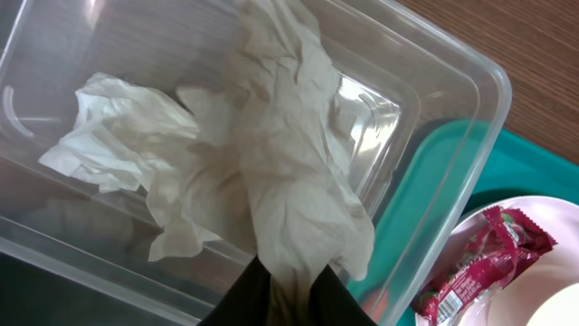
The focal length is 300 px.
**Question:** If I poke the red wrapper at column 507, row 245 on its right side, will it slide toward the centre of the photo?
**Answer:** yes

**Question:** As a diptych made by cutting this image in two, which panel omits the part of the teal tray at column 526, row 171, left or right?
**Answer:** left

